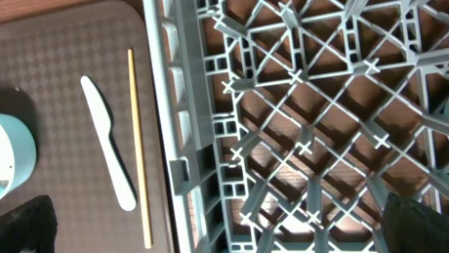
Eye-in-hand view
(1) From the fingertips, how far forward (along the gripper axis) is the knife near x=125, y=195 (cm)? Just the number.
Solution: 23
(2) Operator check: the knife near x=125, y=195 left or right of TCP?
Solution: left
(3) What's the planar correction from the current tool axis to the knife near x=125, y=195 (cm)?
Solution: left 12 and down 19
